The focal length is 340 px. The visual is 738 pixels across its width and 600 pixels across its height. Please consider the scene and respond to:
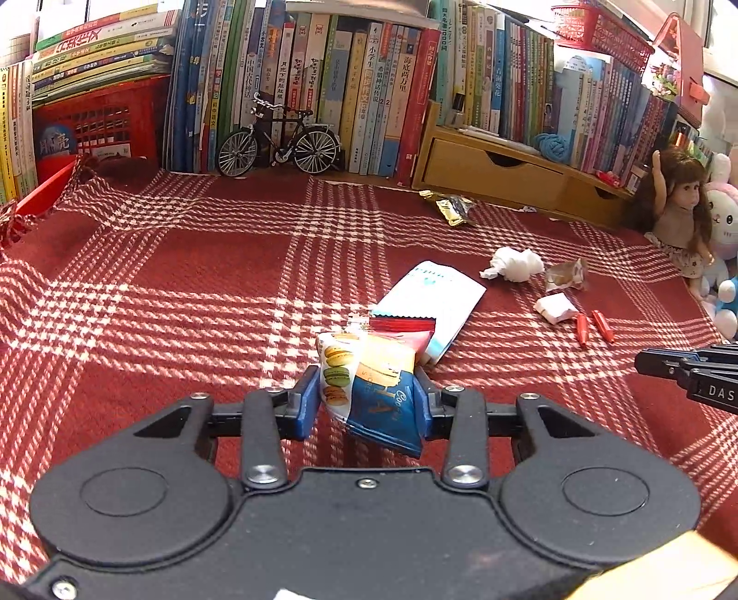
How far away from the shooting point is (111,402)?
0.145m

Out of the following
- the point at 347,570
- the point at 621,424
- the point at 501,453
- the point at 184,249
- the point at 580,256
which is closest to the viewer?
the point at 347,570

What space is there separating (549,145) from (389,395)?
505mm

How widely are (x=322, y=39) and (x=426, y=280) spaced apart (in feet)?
1.159

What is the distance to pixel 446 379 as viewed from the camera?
205 mm

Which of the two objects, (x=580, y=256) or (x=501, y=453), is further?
(x=580, y=256)

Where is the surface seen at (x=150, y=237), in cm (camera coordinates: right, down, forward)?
(-19.2, -4.7, 26.0)

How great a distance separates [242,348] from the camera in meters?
0.196

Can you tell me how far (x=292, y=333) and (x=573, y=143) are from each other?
54.2 cm

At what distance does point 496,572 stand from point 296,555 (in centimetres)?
3.1

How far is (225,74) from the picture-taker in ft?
1.162

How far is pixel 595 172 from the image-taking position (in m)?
0.505

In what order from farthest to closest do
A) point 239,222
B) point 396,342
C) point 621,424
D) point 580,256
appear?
point 580,256 → point 239,222 → point 621,424 → point 396,342

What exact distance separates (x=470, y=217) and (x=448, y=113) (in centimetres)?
17.5

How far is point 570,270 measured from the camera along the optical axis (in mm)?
308

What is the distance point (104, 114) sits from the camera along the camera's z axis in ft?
1.014

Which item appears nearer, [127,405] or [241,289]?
[127,405]

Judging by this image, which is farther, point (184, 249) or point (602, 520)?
point (184, 249)

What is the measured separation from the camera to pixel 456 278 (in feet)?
0.906

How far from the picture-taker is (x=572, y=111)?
435 mm

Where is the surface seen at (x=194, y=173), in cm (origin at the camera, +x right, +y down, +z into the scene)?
(-22.3, -15.1, 38.7)

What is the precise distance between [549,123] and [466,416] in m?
0.592

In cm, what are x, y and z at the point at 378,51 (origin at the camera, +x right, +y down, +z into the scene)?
(1.5, -32.1, 38.3)
